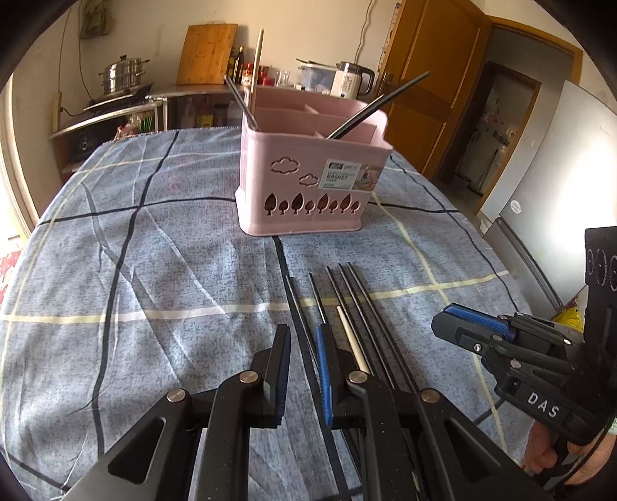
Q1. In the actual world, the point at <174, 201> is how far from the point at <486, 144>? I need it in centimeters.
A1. 402.1

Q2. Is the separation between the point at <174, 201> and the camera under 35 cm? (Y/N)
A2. Y

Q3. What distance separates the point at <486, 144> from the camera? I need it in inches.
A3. 94.7

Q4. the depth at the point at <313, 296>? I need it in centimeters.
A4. 20.4

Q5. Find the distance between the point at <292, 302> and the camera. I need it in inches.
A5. 7.7

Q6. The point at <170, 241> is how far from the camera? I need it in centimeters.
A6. 20.8

